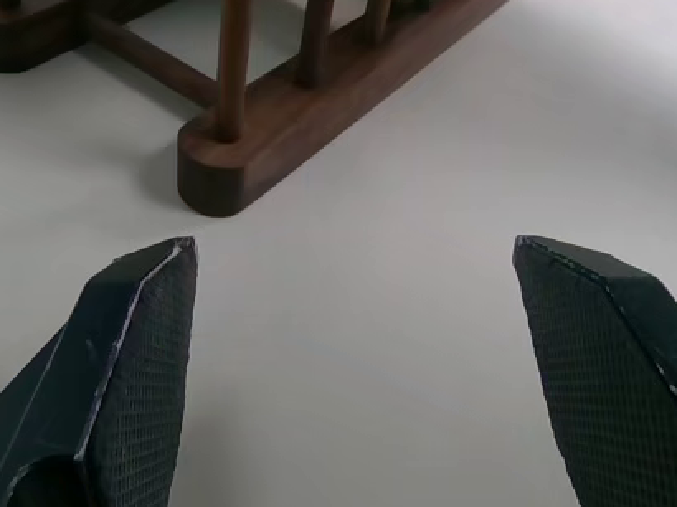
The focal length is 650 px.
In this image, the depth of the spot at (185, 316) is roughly 0.10 m.
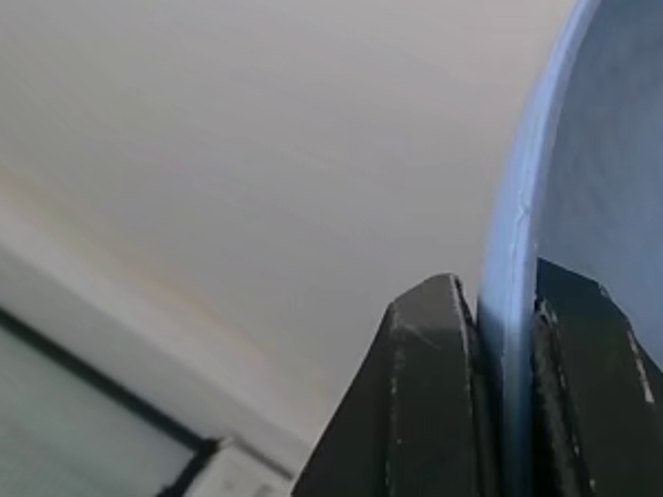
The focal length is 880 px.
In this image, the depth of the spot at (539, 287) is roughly 0.08 m.
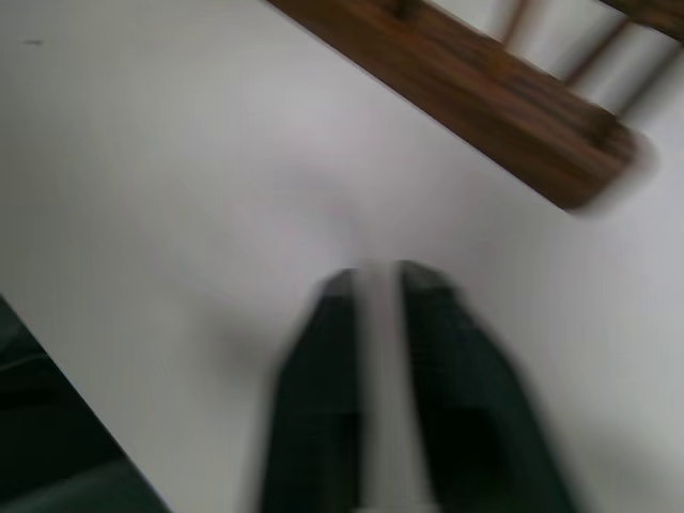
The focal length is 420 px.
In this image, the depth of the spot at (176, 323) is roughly 0.12 m.
